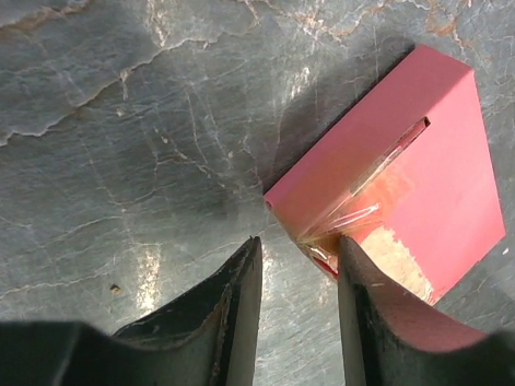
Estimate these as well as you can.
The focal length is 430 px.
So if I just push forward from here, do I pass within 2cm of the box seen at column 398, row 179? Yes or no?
no
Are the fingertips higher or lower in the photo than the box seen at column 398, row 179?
lower
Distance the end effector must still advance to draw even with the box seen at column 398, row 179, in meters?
0.017m
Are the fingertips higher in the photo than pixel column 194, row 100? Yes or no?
no
